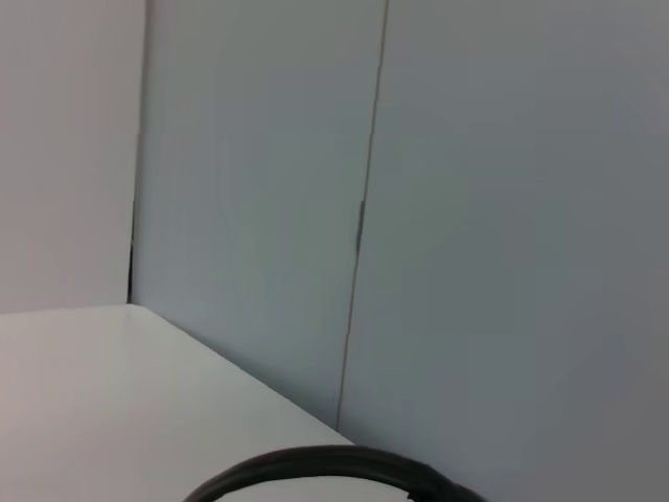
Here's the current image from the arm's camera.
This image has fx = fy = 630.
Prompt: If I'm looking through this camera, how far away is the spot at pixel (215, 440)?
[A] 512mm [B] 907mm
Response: A

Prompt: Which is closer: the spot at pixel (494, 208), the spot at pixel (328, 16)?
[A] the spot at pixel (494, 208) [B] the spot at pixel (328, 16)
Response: A

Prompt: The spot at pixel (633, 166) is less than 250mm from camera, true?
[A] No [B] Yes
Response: A

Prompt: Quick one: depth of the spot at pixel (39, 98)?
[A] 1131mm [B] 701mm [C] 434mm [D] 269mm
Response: B

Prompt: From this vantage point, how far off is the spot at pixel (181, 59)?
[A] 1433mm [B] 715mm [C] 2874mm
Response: B

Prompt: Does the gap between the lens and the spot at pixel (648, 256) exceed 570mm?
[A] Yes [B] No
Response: B

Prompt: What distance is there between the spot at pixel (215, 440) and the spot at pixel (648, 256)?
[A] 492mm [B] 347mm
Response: B

